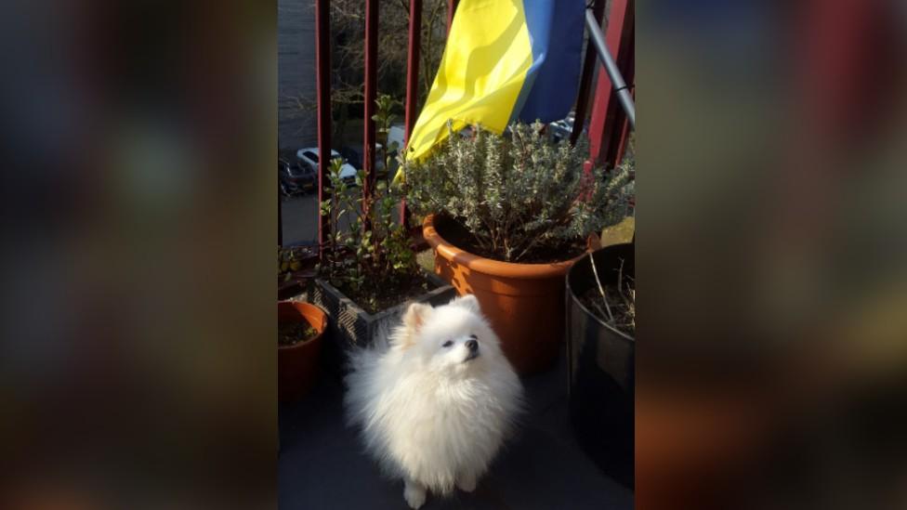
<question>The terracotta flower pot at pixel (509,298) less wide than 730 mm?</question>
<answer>Yep</answer>
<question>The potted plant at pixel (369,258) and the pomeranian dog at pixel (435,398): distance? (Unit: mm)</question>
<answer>400 mm</answer>
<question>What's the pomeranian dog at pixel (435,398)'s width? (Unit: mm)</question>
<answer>241 mm</answer>
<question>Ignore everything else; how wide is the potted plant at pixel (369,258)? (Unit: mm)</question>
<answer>251 mm</answer>
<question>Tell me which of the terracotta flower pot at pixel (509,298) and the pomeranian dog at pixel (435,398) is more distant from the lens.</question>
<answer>The terracotta flower pot</answer>
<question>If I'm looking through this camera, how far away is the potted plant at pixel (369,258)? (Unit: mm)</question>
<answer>1250 mm</answer>
